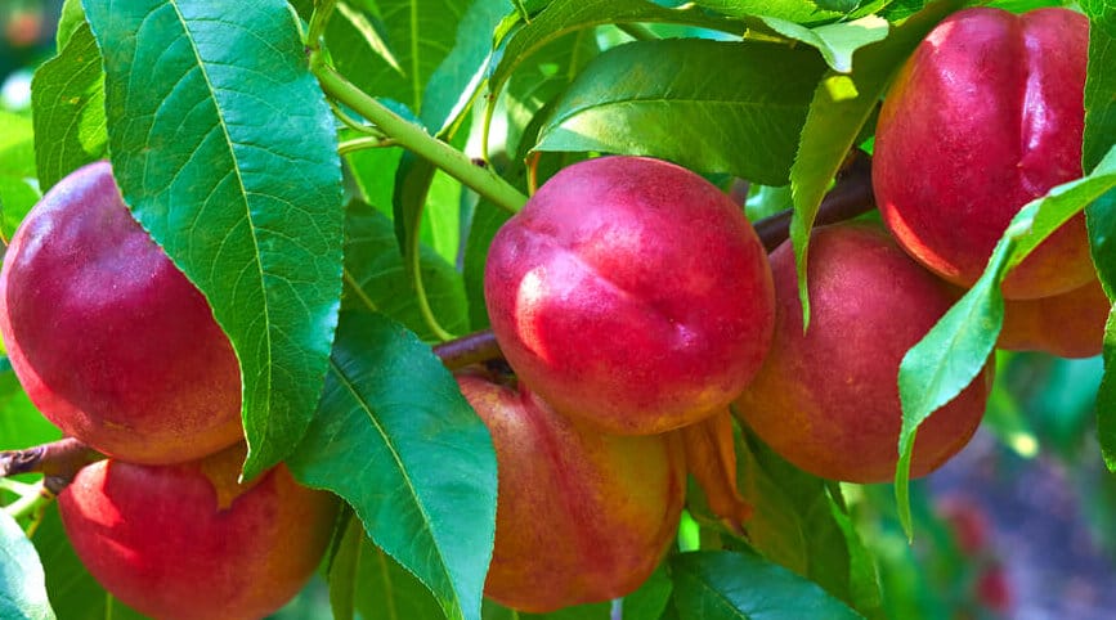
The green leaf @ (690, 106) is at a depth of 0.497 metres.
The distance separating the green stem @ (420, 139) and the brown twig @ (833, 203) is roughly 0.102 metres.
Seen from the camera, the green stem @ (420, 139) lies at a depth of 0.509 metres.
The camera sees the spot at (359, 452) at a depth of 0.474 metres.
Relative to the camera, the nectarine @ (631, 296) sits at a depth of 0.460 metres.
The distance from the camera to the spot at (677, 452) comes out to 0.522 metres.
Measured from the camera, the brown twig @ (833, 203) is 0.516 metres away.
